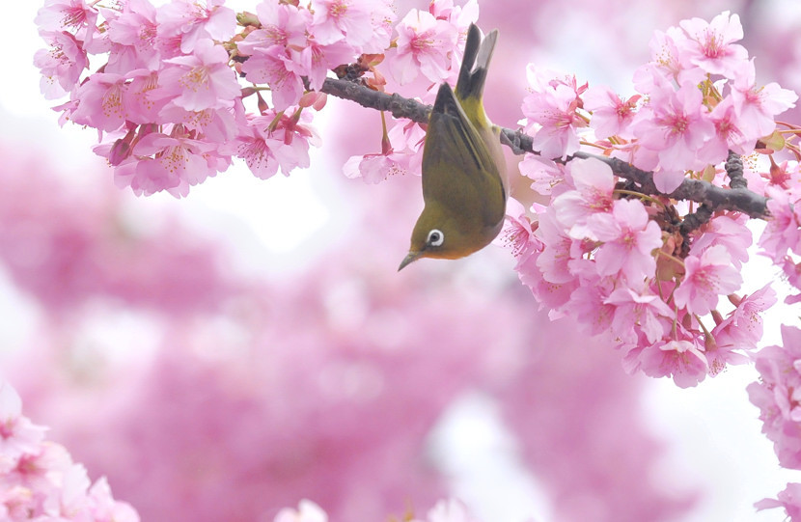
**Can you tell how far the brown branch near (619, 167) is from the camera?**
about 45.7cm

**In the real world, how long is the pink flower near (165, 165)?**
about 4.5cm

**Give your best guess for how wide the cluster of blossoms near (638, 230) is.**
about 11.4cm

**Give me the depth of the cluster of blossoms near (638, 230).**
about 43.0cm

